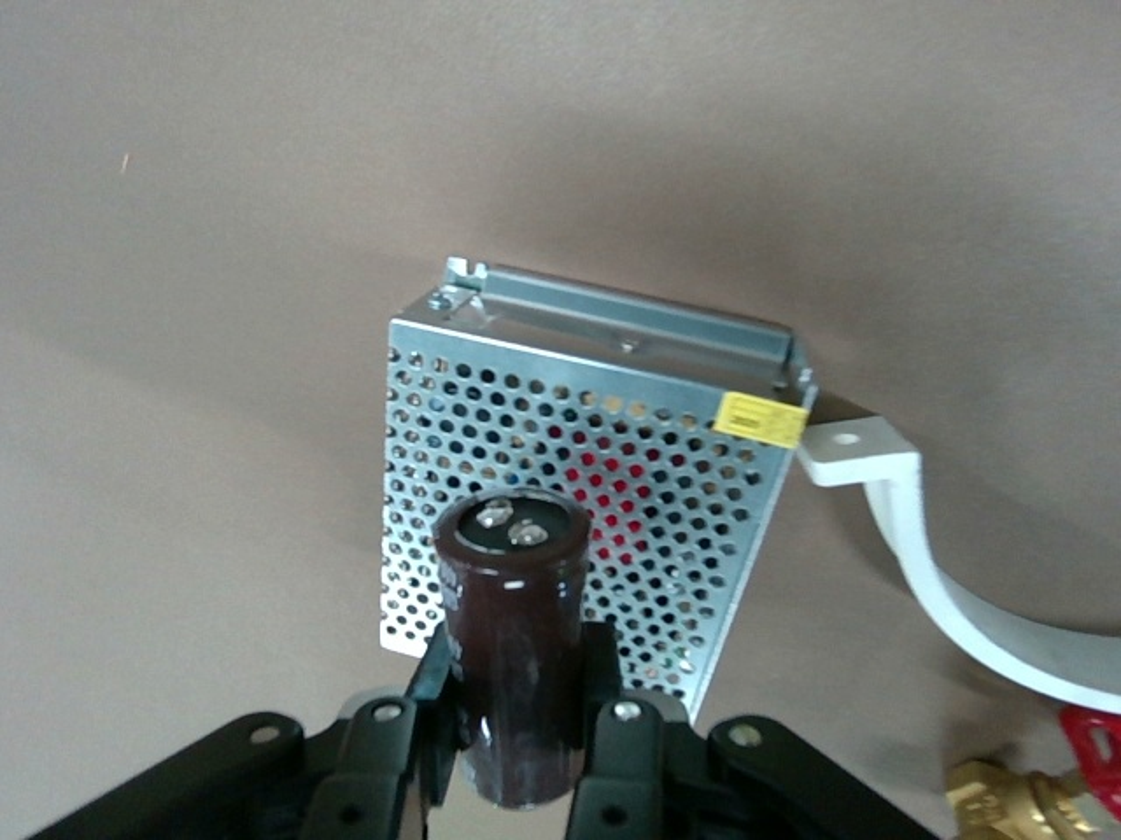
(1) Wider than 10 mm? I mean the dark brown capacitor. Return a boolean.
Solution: True
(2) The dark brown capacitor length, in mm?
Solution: 64 mm.
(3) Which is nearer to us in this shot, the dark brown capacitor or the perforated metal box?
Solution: The dark brown capacitor.
